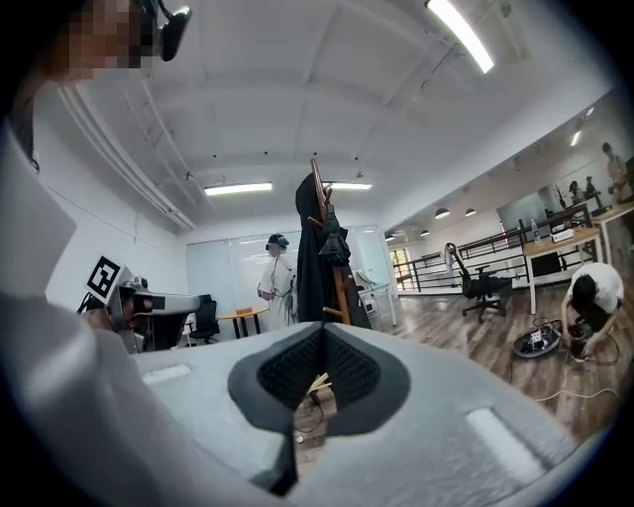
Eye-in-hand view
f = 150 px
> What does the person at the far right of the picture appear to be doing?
Crouching and handling equipment on the floor
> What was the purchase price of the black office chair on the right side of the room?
The purchase price of the chair cannot be determined from the photo.
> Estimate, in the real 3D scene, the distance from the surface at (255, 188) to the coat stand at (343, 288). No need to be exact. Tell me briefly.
Roughly 9 ft in a straight line.
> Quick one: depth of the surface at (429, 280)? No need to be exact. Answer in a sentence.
Its depth is about 12 ft.
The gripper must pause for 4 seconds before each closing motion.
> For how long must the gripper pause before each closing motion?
The gripper must pause for 4 seconds before each closing motion.
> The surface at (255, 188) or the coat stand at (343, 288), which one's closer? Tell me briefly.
Going with the coat stand at (343, 288).
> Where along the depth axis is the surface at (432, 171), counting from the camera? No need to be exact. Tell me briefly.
Estimated at 9 ft.
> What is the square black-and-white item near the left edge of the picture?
A printed fiducial marker
